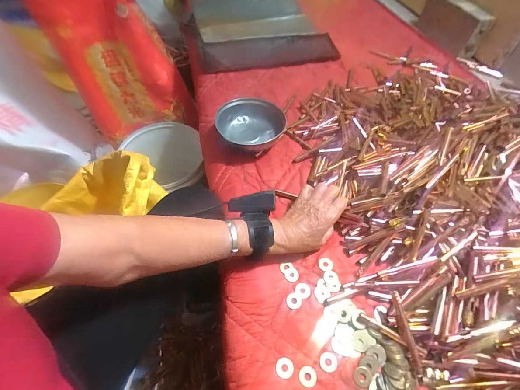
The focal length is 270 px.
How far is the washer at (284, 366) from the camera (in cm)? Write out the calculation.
Endpoints: (285, 357), (285, 379)
Real size ≈ 2.8 cm
Apparent size = 379 - 357 = 22 px
Depth = focal length × real size / apparent size = 270 × 2.8 / 22 = 34.4 cm
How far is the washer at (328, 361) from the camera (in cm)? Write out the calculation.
Endpoints: (328, 351), (328, 372)
Real size ≈ 2.8 cm
Apparent size = 372 - 351 = 21 px
Depth = focal length × real size / apparent size = 270 × 2.8 / 21 = 36.0 cm
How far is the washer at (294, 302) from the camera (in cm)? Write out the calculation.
Endpoints: (294, 292), (294, 309)
Real size ≈ 2.5 cm
Apparent size = 309 - 292 = 17 px
Depth = focal length × real size / apparent size = 270 × 2.5 / 17 = 39.7 cm
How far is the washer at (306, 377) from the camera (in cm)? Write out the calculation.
Endpoints: (307, 366), (307, 387)
Real size ≈ 2.7 cm
Apparent size = 387 - 366 = 21 px
Depth = focal length × real size / apparent size = 270 × 2.7 / 21 = 34.7 cm
